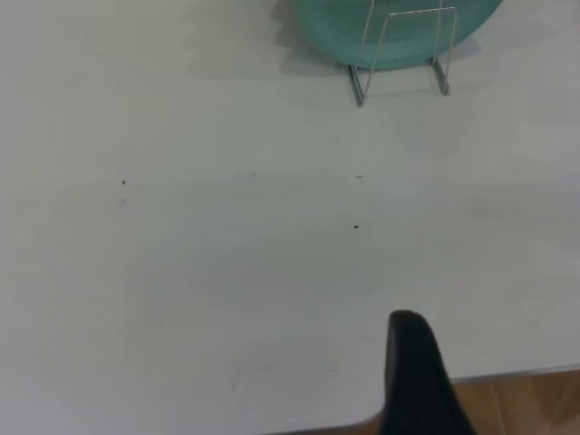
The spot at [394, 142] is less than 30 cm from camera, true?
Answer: no
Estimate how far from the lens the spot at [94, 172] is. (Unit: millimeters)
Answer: 518 mm
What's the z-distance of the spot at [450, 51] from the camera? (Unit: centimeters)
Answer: 54.9 cm
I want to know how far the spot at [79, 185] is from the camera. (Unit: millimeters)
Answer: 512 mm
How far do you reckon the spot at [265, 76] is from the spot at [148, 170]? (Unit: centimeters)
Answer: 15.4 cm
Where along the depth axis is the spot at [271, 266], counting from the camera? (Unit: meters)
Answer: 0.469 m
